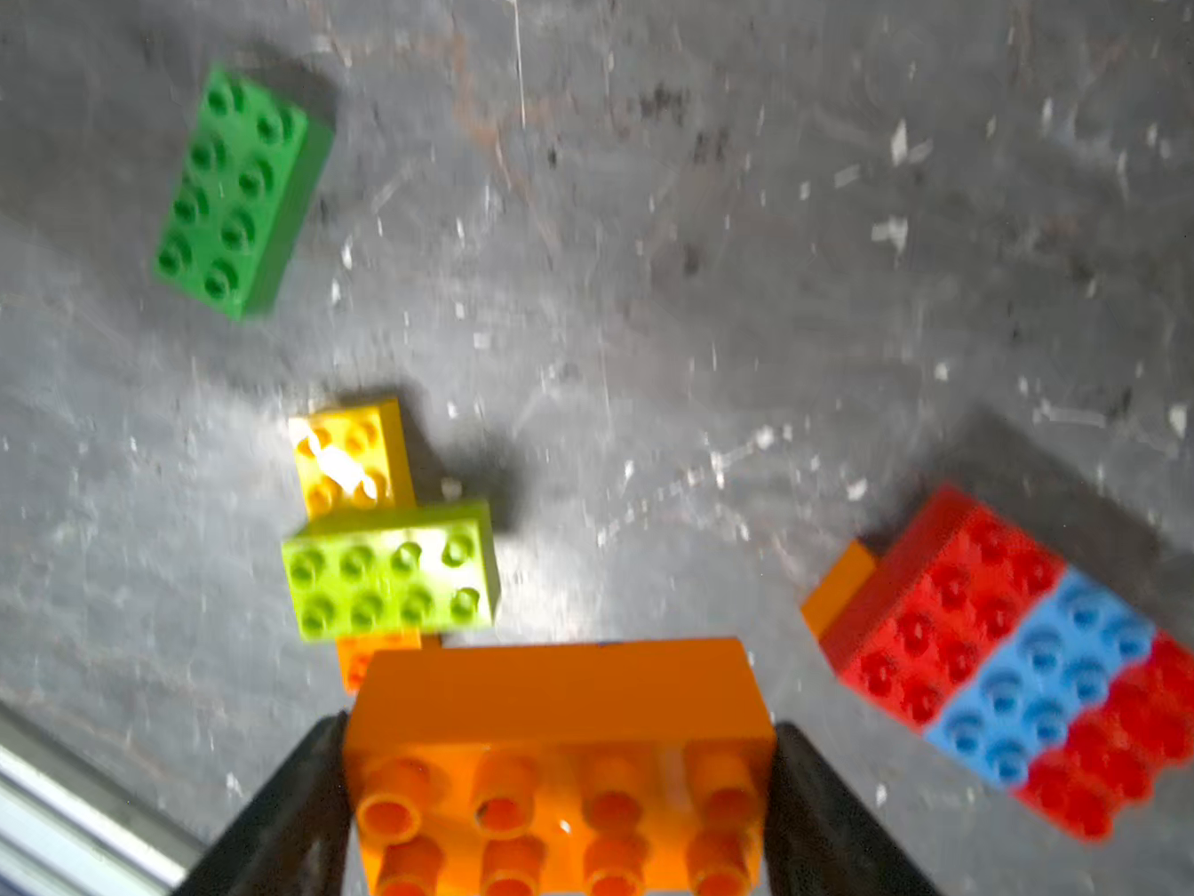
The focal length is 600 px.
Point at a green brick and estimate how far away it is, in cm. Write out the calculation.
Pixel: (259, 145)
Edges: (200, 299), (276, 96)
Apparent size = √((276 − 200)² + (299 − 96)²) = 217 px
Physical size ≈ 6.3 cm
Distance = focal length × physical size / apparent size = 600 × 6.3 / 217 = 17.4 cm
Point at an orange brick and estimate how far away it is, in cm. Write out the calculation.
Pixel: (573, 767)
Edges: (348, 786), (768, 772)
Apparent size = √((768 − 348)² + (786 − 772)²) = 420 px
Physical size ≈ 6.0 cm
Distance = focal length × physical size / apparent size = 600 × 6.0 / 420 = 8.6 cm
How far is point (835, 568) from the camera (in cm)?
21.4
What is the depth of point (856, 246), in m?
0.192
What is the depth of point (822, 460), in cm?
20.8
